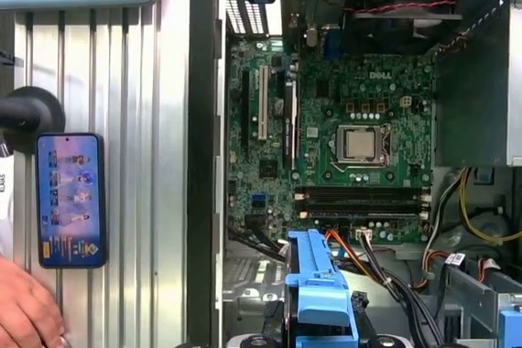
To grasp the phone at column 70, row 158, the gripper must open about 8 centimeters.
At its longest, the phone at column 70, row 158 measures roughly 16 centimeters.
